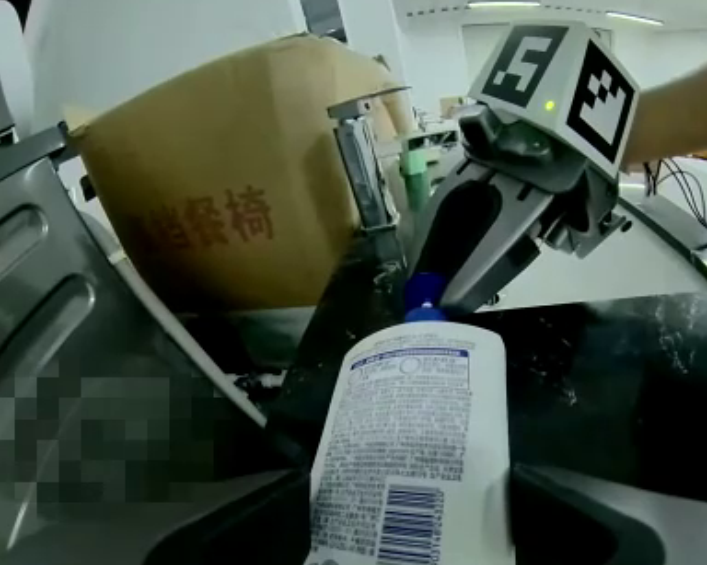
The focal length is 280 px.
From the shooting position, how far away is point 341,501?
0.250 ft

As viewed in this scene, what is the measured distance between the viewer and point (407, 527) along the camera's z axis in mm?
61

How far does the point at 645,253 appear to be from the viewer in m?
0.215

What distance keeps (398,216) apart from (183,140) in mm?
348

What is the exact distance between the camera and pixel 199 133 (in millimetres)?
389

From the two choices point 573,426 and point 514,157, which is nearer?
point 573,426

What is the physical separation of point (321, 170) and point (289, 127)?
0.073 m

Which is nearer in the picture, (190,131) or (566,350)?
(566,350)

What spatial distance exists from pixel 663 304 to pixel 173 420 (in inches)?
22.69

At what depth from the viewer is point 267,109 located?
366 millimetres

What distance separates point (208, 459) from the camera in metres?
0.374

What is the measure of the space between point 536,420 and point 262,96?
465 mm

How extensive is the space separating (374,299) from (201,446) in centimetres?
36.3

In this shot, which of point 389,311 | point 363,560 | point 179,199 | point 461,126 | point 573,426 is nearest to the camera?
point 363,560

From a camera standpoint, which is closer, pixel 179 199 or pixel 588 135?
pixel 588 135

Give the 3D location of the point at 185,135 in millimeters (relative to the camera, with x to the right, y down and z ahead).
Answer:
(-257, -225, 391)

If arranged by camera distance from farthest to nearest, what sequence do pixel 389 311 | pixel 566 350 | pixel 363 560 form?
pixel 389 311
pixel 566 350
pixel 363 560

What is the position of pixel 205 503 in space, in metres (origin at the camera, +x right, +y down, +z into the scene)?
(-0.037, 0.048, 0.051)

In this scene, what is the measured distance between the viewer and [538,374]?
14.3 centimetres

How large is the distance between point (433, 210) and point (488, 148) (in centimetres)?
6.2

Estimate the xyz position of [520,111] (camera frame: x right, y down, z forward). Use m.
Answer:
(0.087, -0.100, 0.130)

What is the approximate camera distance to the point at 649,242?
23.0cm

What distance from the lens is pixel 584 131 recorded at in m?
0.109
